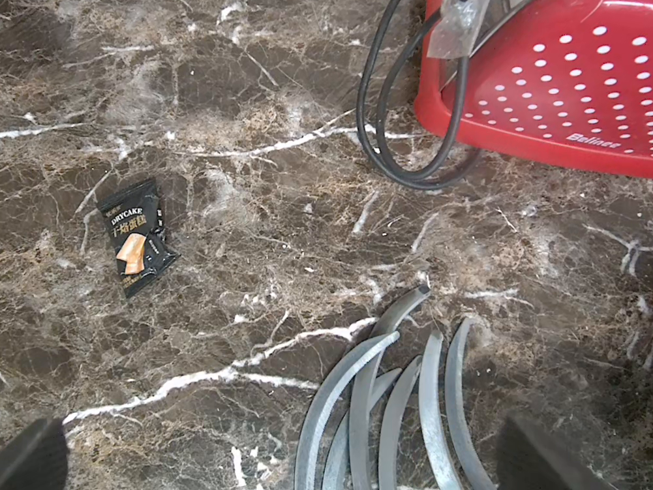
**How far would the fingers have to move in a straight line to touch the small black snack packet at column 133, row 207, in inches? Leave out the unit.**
11.5

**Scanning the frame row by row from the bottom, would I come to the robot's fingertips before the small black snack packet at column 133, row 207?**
yes

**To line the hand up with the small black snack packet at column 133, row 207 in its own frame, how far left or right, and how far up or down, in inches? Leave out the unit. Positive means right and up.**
(-4.8, -3.2)

